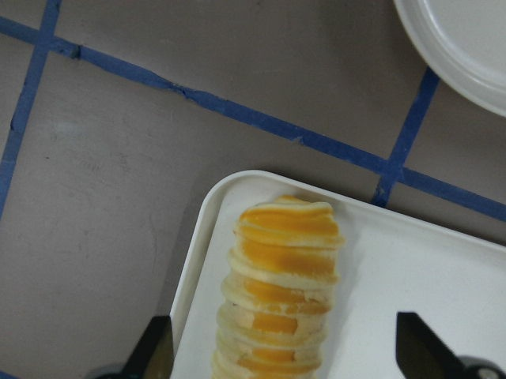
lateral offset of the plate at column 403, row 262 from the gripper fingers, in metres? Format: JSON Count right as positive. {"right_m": 0.083}
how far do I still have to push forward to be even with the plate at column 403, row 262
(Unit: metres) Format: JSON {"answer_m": 0.076}
